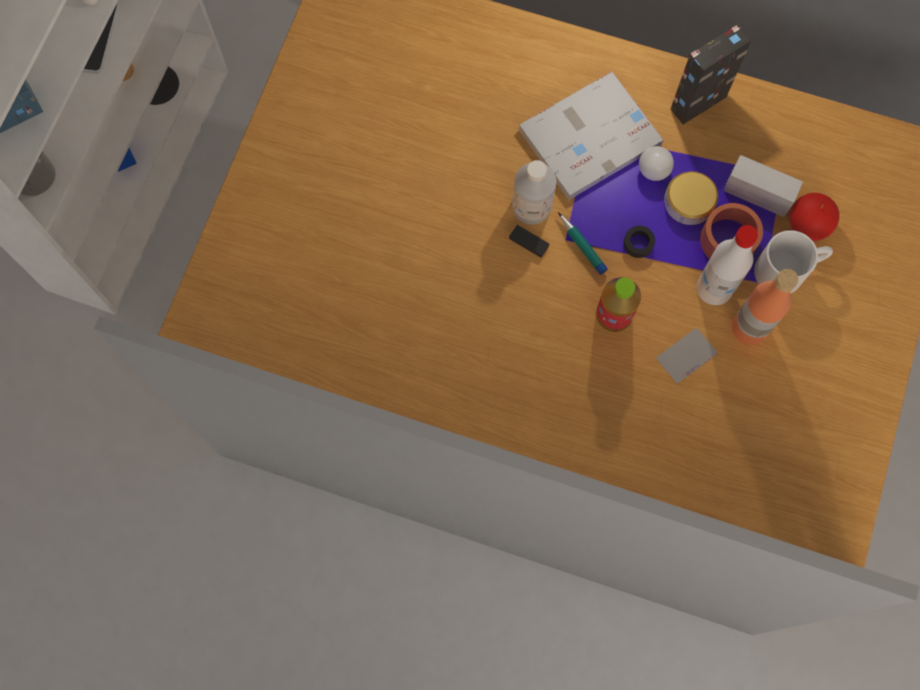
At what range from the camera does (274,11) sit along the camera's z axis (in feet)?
9.398

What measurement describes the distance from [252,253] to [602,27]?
0.944 meters

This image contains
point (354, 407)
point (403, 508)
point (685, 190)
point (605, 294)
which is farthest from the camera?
point (403, 508)

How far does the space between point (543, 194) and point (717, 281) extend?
30.5 centimetres

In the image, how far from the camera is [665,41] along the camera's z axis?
2394 mm

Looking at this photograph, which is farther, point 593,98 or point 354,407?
point 593,98

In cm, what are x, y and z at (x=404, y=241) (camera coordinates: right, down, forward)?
(-9.3, -17.3, 194.8)

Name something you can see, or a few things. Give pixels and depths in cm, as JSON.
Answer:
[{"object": "marker", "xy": [584, 246], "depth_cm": 192.4}, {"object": "mug", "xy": [790, 256], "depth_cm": 193.2}]

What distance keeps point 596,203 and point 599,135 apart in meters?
0.119

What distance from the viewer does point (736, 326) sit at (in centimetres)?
187.5

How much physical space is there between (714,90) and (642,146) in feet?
0.489

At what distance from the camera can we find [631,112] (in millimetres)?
1992

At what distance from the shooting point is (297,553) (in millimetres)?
2486

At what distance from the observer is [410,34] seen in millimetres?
2060

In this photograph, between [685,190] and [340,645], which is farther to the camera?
[340,645]

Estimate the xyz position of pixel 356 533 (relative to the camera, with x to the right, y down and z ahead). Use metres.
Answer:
(-0.220, 0.403, 2.498)

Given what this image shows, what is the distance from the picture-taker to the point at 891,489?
8.280 feet

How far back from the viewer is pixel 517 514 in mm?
1971
